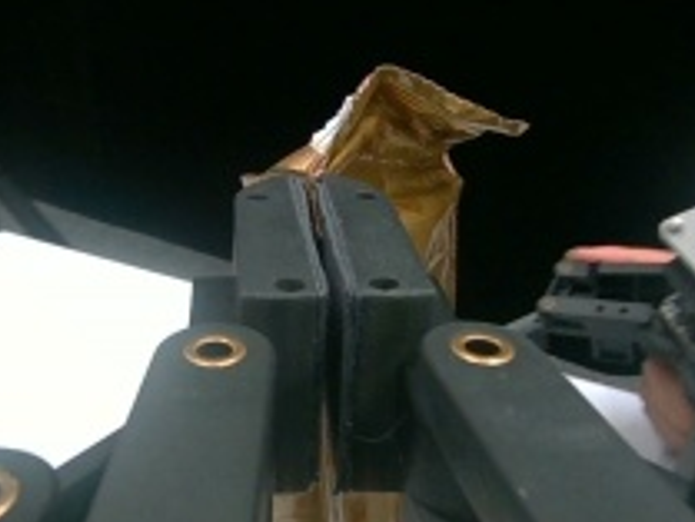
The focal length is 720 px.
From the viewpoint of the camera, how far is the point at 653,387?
367 millimetres

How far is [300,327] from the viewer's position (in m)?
0.08

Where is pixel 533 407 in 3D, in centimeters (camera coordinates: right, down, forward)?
(1.7, 1.3, 6.9)

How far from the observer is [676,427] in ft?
1.16

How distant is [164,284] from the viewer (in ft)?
1.71

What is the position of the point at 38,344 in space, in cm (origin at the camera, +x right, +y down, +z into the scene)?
(-20.3, 5.5, 45.3)

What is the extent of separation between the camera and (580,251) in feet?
1.24

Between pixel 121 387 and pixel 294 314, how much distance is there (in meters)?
0.38

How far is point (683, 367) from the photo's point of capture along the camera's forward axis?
1.120ft

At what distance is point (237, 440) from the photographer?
0.203 feet

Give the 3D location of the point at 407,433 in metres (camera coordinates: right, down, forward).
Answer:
(0.007, 0.021, 0.088)

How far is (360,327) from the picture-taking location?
0.08m

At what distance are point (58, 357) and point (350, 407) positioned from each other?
0.41m

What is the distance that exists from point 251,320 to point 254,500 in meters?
0.03

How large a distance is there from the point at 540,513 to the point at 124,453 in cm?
3.3

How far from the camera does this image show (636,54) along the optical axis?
0.96m
